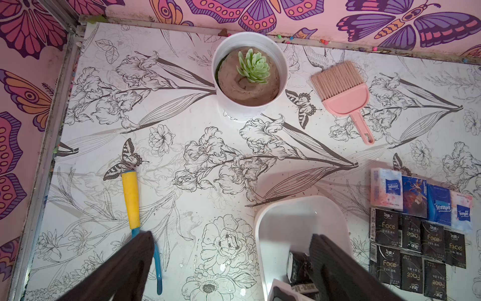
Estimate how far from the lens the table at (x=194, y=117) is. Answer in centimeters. Approx. 38 cm
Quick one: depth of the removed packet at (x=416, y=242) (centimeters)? Approx. 34 cm
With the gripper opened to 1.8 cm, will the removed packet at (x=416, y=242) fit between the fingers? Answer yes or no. No
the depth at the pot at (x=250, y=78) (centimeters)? Approx. 27 cm
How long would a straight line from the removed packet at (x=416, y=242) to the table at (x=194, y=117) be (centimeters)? Approx. 51 cm
